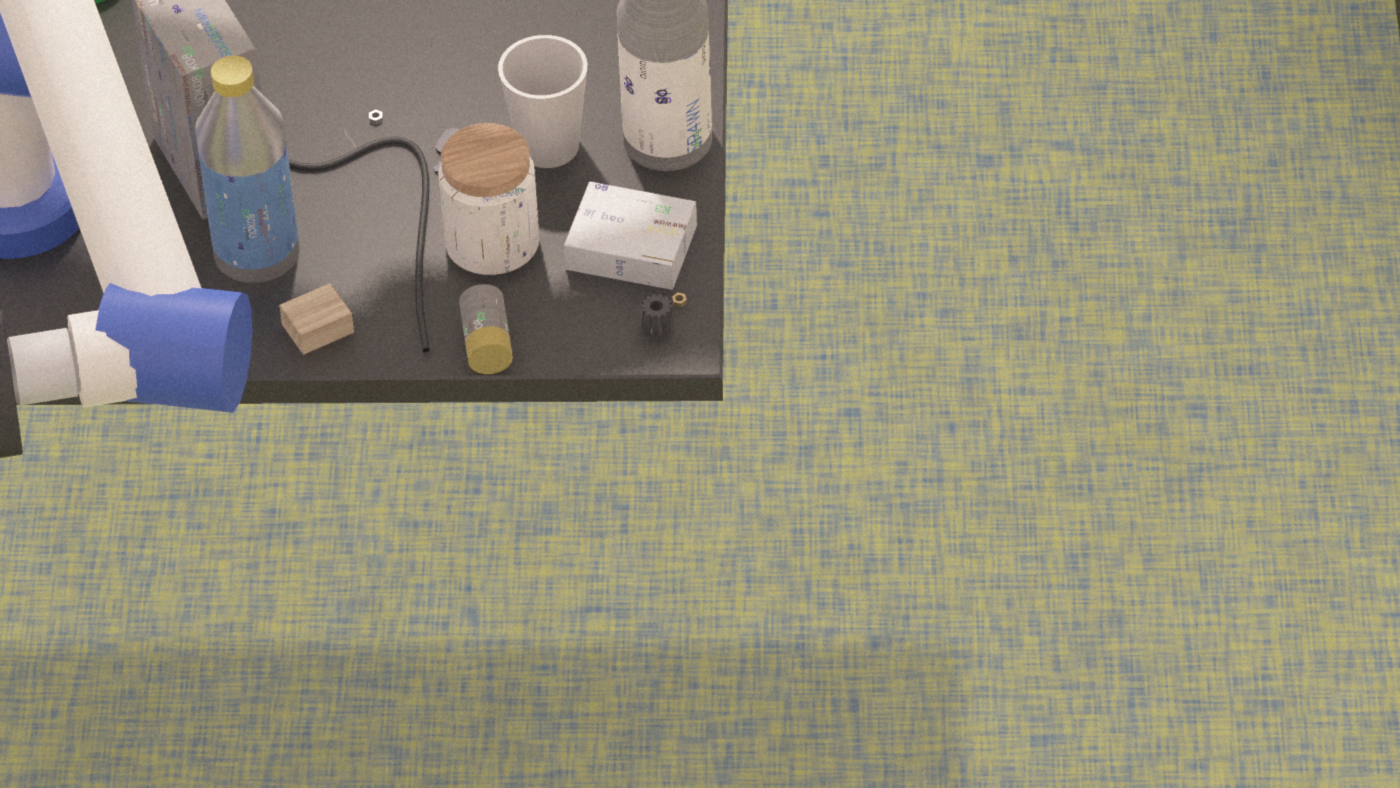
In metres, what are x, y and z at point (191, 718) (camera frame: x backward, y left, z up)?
(-4.216, 0.449, -0.287)

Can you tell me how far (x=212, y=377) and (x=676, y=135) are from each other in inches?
18.39

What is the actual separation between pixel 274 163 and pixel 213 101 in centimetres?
6.7

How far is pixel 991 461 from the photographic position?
4.388 m

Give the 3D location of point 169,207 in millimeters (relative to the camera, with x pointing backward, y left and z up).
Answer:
(-3422, 380, 134)

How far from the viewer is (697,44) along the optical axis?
3583 mm

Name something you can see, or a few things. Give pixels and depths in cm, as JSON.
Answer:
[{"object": "box", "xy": [630, 235], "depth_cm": 358.8}]

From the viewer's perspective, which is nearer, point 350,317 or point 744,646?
point 350,317

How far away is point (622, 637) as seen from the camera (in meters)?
4.264

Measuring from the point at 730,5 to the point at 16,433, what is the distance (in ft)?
5.102

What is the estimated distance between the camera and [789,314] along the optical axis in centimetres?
451.2

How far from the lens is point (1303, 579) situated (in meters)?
4.288

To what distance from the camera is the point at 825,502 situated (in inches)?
171.67

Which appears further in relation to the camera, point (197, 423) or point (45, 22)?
point (197, 423)

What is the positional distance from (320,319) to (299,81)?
275mm

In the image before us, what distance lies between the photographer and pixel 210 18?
3567 mm

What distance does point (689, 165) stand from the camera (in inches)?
144.55

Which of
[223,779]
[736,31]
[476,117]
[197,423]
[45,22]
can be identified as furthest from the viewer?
[736,31]
